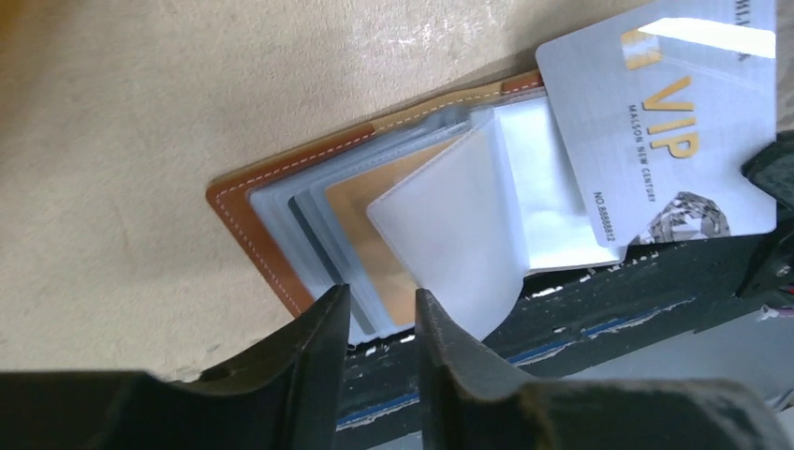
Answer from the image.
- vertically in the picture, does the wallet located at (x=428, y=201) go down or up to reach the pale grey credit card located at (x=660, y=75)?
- Up.
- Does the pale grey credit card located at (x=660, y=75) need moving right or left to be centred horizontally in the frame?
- Left.
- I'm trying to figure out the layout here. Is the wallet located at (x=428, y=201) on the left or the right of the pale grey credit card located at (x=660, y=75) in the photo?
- Left.
